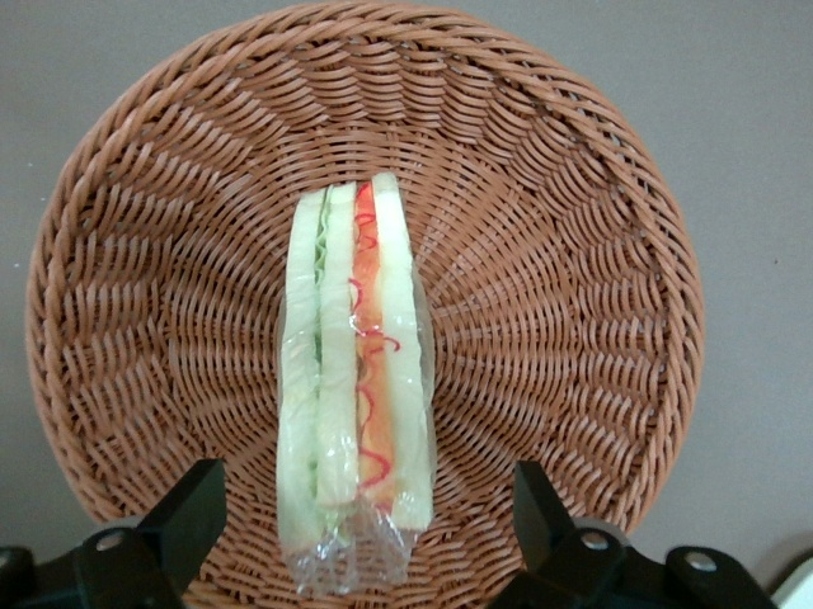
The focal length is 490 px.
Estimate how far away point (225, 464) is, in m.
0.266
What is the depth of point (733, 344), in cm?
27.1
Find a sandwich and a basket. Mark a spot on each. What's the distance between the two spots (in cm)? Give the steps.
Sandwich: pixel (353, 382), depth: about 16.2 cm
Basket: pixel (572, 306), depth: about 25.3 cm
Gap across the image: about 10.5 cm
Depth gap = 25.3 - 16.2 = 9.1 cm
Total distance = sqrt(gap across the image^2 + depth gap^2) = sqrt(10.5^2 + 9.1^2) = 13.9 cm
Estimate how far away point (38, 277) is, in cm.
20.6
